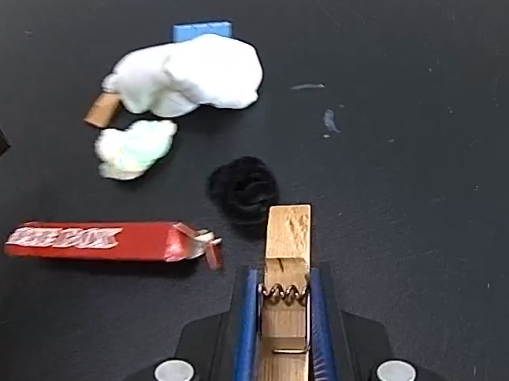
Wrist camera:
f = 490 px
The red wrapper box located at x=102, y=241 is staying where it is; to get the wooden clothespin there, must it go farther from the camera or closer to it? Farther.
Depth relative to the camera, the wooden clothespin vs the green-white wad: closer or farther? Closer.
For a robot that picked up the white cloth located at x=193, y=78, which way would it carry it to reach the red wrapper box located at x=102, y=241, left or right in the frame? Left.
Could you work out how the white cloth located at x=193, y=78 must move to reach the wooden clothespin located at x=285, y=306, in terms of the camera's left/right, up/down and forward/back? 0.039 m right, 0.074 m down, 0.090 m back.
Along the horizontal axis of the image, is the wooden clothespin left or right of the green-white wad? Right.
